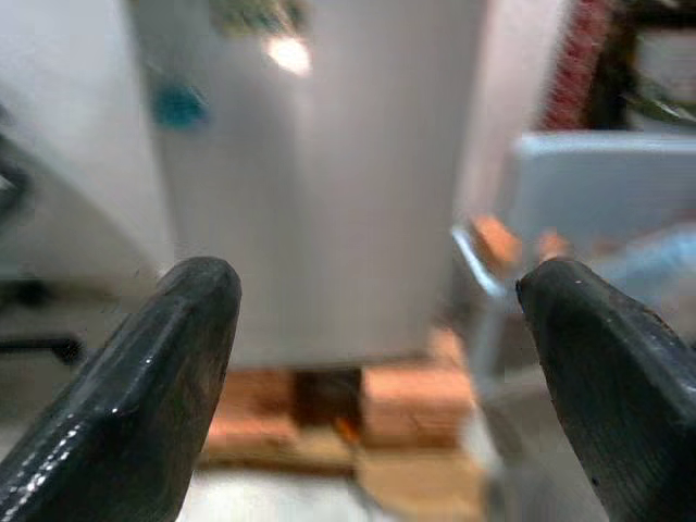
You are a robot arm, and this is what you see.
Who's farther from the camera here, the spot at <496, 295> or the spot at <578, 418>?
spot at <496, 295>
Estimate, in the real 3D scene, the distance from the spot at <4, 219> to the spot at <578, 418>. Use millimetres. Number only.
1028
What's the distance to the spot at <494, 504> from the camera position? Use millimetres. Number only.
833
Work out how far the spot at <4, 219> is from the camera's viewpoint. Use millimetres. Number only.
832
